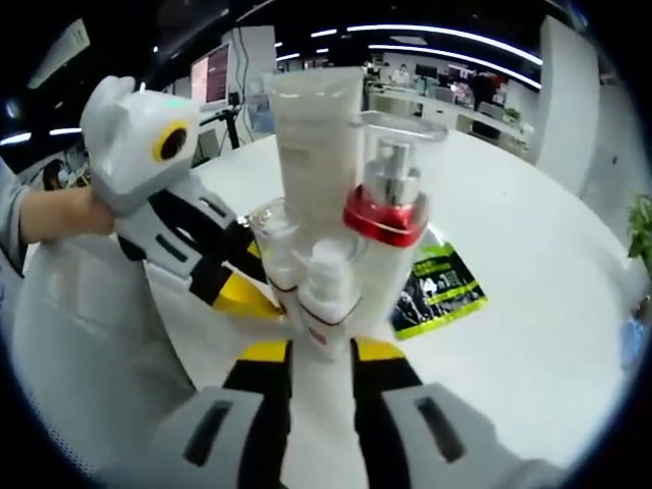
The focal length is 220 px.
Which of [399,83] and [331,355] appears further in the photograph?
[399,83]

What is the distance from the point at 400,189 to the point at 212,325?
20.4 centimetres

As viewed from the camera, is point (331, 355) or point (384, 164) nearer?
point (384, 164)

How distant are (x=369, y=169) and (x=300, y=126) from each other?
0.043m

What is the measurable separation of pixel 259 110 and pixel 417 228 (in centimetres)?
416.6

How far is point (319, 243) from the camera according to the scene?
0.090 metres

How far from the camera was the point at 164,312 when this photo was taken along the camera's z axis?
0.621 feet

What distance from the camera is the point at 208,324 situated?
0.599ft

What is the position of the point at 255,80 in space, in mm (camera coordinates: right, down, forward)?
(-1310, -3094, 3053)

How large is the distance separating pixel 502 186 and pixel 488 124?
1.875 meters

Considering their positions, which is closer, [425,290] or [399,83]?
[425,290]

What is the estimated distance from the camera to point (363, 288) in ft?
0.364

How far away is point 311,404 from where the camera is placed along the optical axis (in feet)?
0.428

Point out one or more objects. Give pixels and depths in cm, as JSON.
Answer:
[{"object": "red-collared pump bottle", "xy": [386, 240], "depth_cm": 8.7}, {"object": "small white bottle", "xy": [326, 302], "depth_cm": 9.6}]

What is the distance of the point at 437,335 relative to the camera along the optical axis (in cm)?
16.4

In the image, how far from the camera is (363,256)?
0.096 meters

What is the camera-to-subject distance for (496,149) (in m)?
0.621

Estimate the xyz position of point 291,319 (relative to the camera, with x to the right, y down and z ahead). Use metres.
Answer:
(-0.023, 0.055, 0.147)
